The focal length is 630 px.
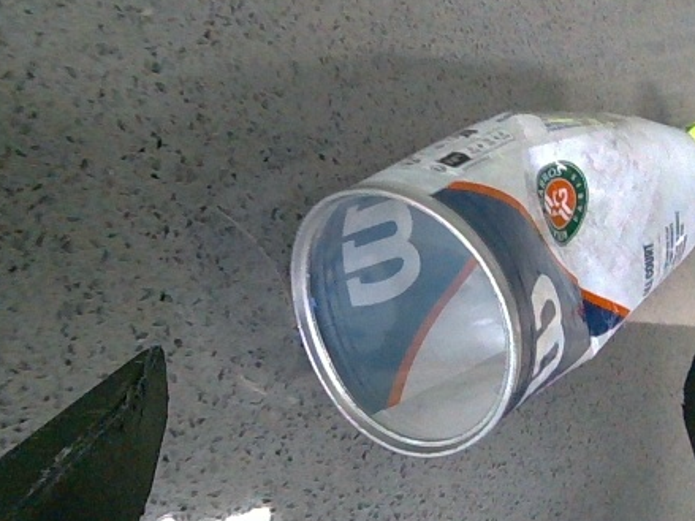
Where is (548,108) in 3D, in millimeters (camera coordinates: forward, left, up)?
(315, -102, 77)

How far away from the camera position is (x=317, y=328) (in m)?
0.180

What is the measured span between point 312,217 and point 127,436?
9.3 cm

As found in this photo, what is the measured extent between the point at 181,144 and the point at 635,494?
362 millimetres

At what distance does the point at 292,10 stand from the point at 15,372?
129mm

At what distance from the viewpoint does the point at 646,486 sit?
1.331ft

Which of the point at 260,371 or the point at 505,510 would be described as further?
the point at 505,510

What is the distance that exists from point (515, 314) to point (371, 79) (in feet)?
0.360

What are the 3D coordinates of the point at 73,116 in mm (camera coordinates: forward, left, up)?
(146, 63, 33)

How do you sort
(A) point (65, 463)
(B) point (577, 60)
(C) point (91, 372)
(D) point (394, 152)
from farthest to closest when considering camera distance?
(B) point (577, 60) → (D) point (394, 152) → (C) point (91, 372) → (A) point (65, 463)

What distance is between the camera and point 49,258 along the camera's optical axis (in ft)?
0.468

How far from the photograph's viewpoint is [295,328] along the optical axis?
19.4 cm

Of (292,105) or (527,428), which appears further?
(527,428)

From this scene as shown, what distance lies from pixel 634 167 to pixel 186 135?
15.1 centimetres

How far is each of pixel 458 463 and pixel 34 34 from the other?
0.209 m

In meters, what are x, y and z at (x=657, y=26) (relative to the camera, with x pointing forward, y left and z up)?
(0.430, -0.217, 0.164)

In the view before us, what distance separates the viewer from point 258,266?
0.604 ft

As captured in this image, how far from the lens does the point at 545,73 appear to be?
12.30 inches

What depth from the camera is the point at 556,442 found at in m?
0.316

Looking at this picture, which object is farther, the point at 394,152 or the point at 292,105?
the point at 394,152

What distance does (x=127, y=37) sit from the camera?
155mm

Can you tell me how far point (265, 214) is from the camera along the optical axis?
0.611 feet

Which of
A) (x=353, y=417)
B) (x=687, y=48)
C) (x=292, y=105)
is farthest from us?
(x=687, y=48)
